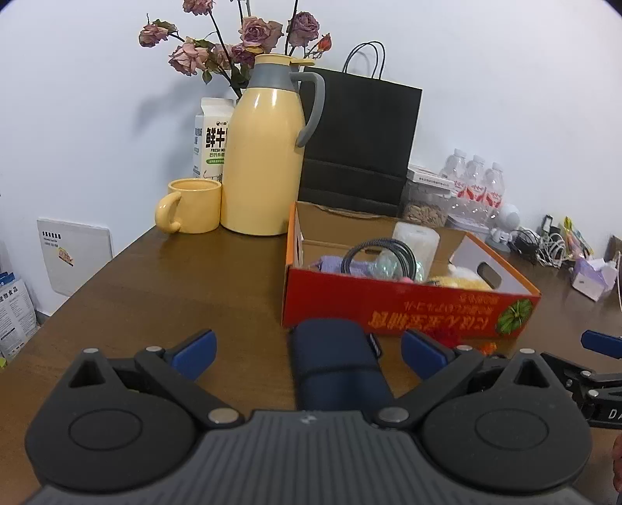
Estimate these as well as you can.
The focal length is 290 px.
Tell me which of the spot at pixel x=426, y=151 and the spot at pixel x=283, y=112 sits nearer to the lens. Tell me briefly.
The spot at pixel x=283, y=112 is nearer.
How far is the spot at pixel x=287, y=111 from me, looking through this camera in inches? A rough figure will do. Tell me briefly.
I'd estimate 16 in.
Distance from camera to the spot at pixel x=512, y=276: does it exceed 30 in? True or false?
False
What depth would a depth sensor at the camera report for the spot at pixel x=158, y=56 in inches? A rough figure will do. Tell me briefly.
I'd estimate 22 in.
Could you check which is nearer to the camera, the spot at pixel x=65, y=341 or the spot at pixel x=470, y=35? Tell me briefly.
the spot at pixel x=65, y=341
